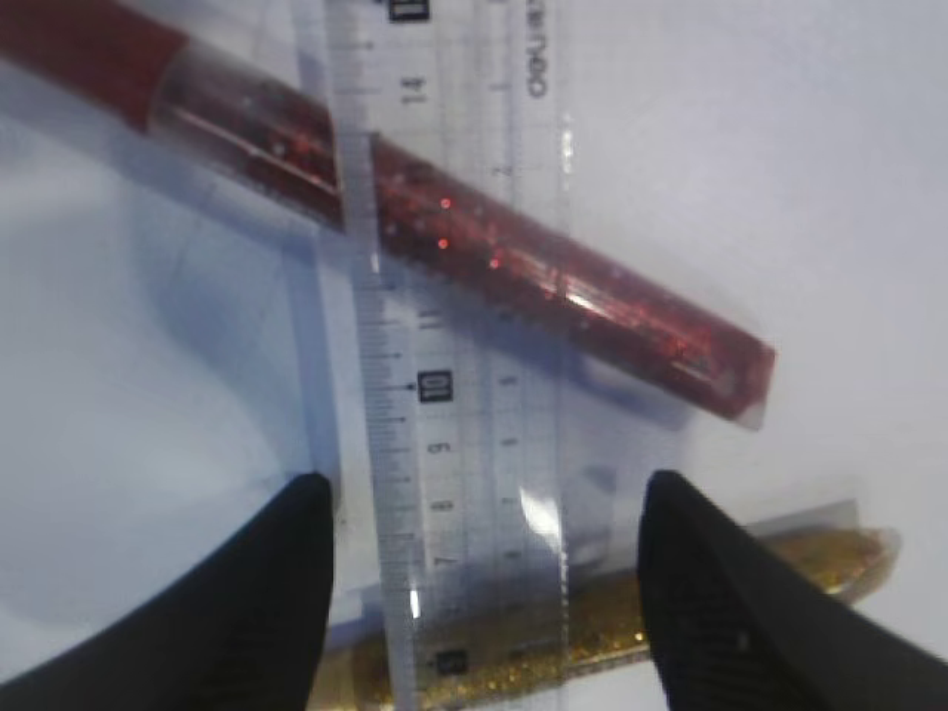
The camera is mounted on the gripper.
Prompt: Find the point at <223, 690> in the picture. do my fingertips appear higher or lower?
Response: Higher

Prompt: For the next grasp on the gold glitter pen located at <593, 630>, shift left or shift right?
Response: Right

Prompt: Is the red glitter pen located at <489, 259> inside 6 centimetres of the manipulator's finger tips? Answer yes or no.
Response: Yes

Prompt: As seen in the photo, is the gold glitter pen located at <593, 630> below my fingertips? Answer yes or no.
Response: Yes

